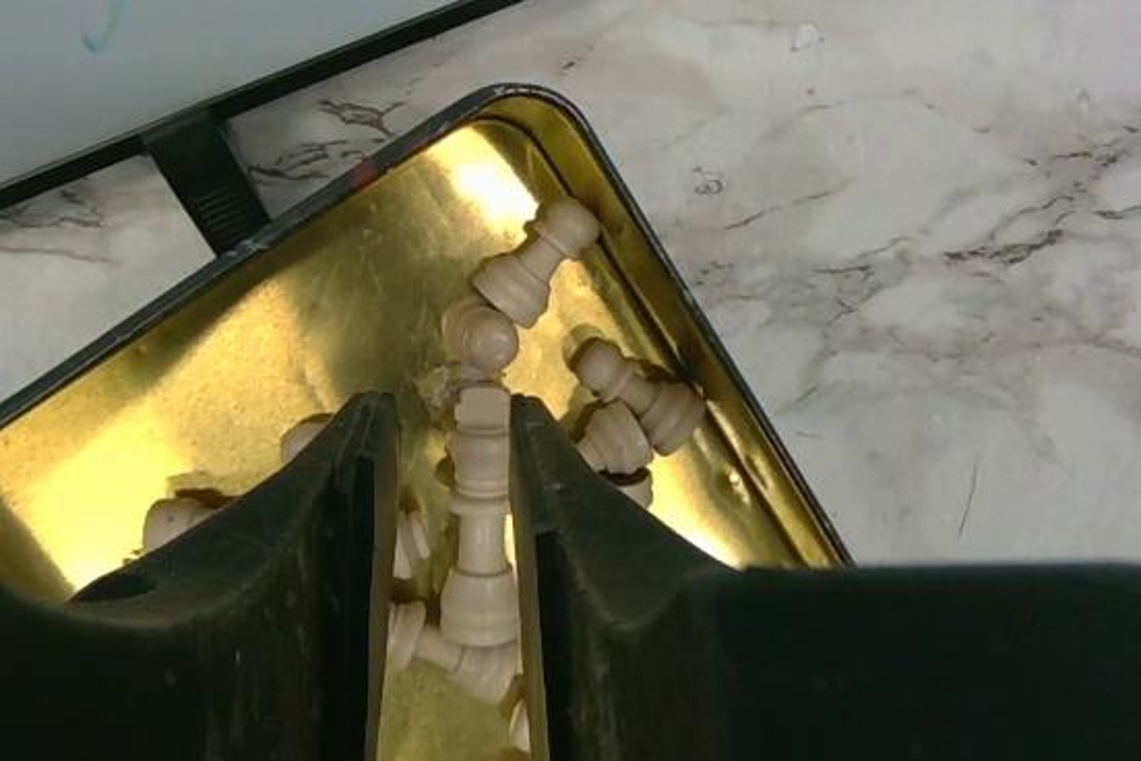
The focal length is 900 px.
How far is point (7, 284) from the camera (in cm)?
19.3
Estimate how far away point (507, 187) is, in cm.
19.8
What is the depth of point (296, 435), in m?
0.20
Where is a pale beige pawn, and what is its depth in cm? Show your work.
Location: (480, 336)
Opposite edges: (447, 312), (511, 361)
Size in the image = √((511 − 447)² + (361 − 312)²) = 81 px
Actual size ≈ 1.8 cm
Distance from the camera = focal length × actual size / size in the image = 900 × 1.8 / 81 = 20.0 cm
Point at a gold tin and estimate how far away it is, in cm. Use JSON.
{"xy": [304, 321], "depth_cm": 19.7}
